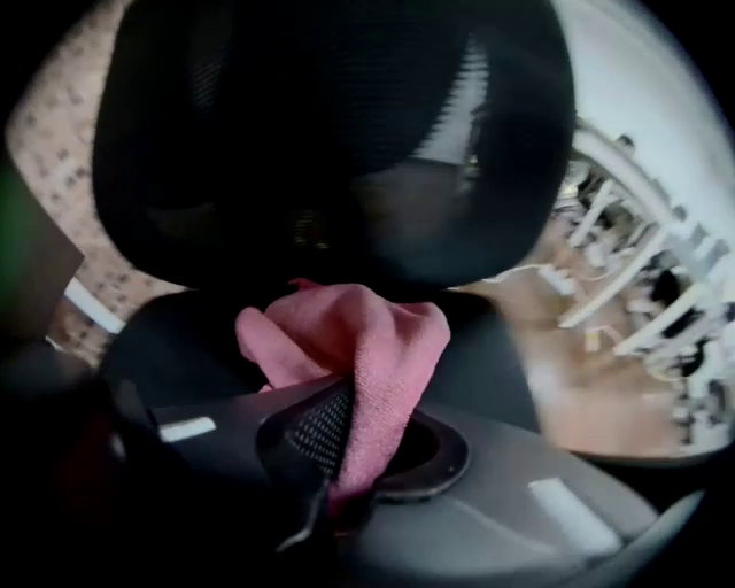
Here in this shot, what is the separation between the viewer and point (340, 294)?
0.401 feet

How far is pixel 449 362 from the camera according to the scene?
0.390 feet

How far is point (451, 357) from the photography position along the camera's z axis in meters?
0.121

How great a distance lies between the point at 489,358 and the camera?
11.5 centimetres

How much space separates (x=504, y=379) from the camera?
103 millimetres

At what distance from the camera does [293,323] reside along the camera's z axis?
124 millimetres

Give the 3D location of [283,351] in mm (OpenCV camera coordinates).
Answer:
(-59, 45, 110)

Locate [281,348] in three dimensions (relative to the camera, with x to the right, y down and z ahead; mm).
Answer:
(-60, 43, 111)

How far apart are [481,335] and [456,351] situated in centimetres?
2.8

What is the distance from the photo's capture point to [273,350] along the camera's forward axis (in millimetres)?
109

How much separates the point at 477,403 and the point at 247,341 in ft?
0.555

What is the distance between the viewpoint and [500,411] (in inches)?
3.50

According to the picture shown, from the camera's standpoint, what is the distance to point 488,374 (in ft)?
0.353

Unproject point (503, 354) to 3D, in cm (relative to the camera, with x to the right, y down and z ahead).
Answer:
(10.9, 5.4, 11.5)
